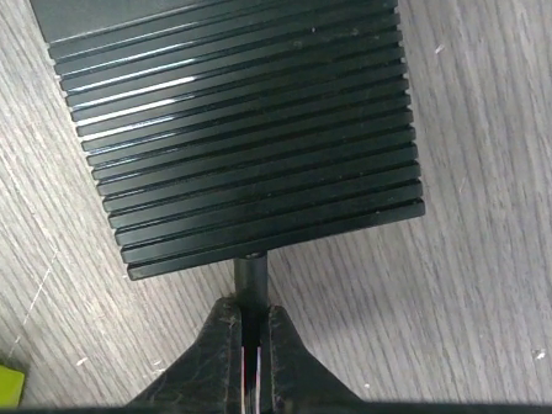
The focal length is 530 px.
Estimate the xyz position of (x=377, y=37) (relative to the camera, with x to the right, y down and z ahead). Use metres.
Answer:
(0.019, -0.031, 0.102)

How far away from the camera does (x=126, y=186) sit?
10.8 cm

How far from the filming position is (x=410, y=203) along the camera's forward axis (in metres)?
0.112

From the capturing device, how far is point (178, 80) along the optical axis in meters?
0.103

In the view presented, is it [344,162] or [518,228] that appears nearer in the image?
[344,162]

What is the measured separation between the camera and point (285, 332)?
0.114 meters

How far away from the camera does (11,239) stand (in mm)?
138

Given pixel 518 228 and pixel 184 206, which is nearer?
pixel 184 206

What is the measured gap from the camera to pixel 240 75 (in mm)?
103

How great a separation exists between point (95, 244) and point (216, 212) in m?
0.047

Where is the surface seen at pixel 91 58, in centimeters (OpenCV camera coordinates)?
(-3.4, -2.8, 10.1)

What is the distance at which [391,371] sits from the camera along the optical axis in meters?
0.157

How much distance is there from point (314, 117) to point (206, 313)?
69 millimetres

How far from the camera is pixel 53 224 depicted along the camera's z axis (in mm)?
137

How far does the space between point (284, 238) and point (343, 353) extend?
58mm

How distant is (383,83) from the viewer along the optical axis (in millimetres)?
105

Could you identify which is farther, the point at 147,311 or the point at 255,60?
the point at 147,311

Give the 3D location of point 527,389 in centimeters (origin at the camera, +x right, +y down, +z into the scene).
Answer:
(7.8, 5.7, 16.2)

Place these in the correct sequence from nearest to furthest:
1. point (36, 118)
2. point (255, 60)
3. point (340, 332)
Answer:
1. point (255, 60)
2. point (36, 118)
3. point (340, 332)

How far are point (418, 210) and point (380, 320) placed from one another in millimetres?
51

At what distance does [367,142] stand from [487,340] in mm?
84

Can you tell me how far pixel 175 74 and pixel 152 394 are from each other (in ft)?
0.191

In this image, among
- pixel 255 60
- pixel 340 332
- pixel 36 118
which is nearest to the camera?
pixel 255 60
